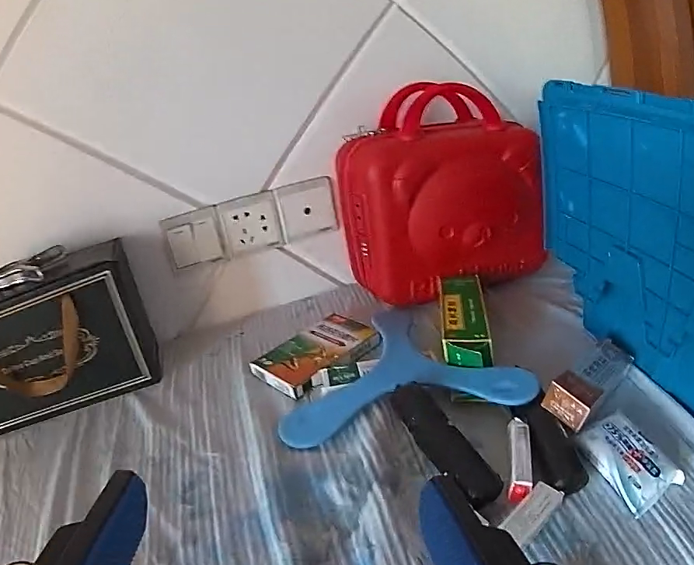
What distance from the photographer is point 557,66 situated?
2.534 ft

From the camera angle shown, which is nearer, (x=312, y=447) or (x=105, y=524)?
(x=105, y=524)

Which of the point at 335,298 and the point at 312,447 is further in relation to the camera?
the point at 335,298

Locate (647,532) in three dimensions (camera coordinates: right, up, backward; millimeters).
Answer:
(256, -186, -293)

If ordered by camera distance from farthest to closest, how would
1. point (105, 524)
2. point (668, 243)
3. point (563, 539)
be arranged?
point (668, 243), point (563, 539), point (105, 524)

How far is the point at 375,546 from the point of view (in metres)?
0.33

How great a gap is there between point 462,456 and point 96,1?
2.186 ft

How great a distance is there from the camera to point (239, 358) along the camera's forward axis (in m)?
0.60

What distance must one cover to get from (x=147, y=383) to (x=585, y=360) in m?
0.53

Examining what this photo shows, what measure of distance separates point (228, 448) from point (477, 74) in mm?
674

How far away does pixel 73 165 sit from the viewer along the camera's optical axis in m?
0.54

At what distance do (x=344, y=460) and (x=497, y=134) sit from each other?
0.46m

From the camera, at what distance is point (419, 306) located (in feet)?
2.18

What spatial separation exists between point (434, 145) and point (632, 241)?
0.27m

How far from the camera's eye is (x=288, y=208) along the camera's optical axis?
2.220ft

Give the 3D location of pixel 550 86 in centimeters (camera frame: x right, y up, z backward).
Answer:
(22.4, 21.6, -45.6)

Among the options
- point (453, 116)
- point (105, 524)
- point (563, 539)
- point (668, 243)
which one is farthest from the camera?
point (453, 116)

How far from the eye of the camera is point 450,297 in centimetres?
57.4

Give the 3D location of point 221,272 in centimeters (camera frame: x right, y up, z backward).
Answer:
(-18.0, 1.6, -67.6)

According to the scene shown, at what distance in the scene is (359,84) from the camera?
659mm

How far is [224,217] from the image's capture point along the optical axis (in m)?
0.65

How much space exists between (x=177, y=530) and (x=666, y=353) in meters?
0.48

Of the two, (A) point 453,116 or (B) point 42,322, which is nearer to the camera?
(B) point 42,322
